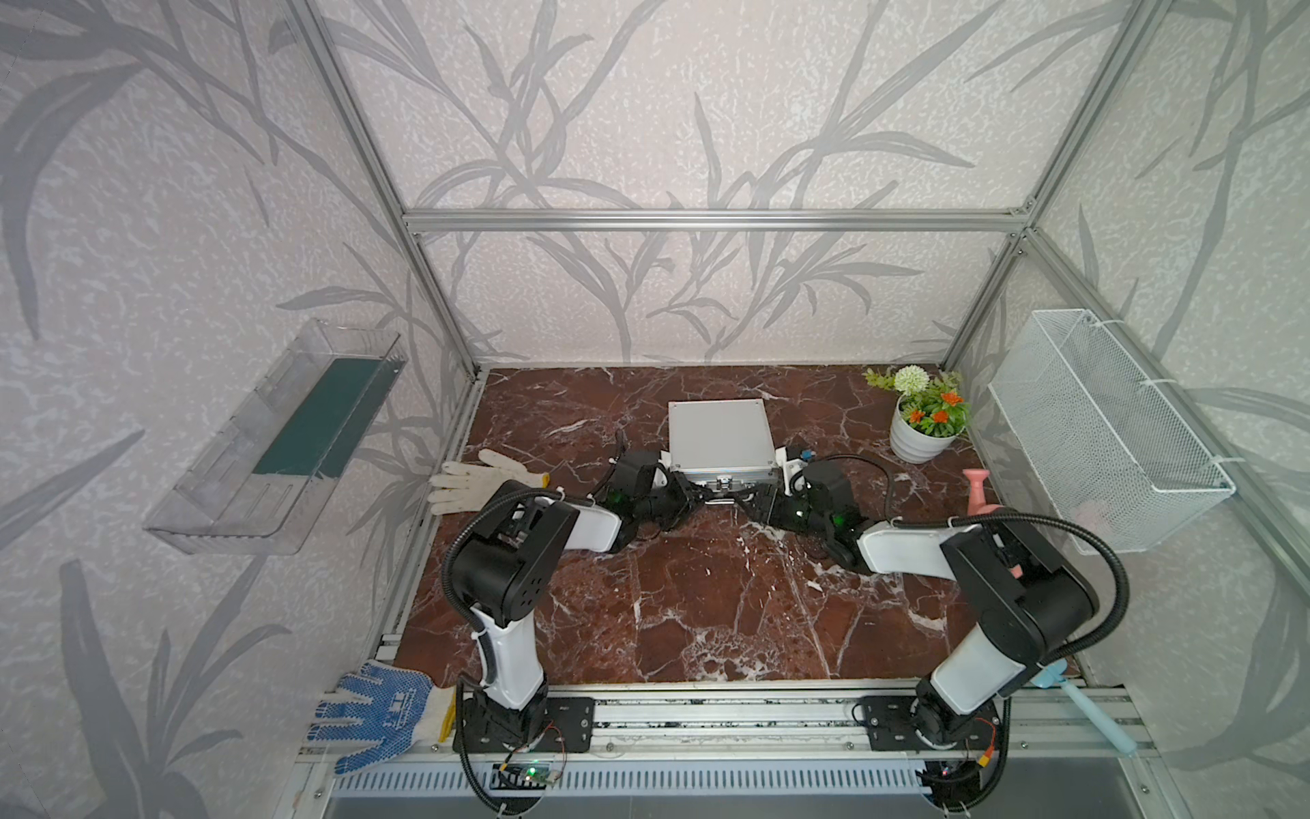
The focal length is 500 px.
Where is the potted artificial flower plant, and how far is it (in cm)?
(929, 413), 94.6 cm
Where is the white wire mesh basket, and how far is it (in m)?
(1136, 484), 0.619 m
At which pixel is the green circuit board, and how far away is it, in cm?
(540, 773), 71.2 cm
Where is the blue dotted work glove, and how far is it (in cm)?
(387, 708), 76.5 cm
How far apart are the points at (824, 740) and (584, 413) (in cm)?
76.7
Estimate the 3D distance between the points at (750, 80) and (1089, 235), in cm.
62.4
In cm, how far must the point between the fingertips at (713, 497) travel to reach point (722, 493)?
3.8
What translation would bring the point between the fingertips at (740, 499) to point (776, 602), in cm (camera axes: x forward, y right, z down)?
-4.9, 5.7, 17.0
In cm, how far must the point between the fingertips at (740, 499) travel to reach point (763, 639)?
23.7
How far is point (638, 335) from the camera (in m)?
1.215
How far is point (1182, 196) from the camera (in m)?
0.696
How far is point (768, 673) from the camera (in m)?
0.800
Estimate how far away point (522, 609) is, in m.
0.508
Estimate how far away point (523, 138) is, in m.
0.869
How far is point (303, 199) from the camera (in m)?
0.747
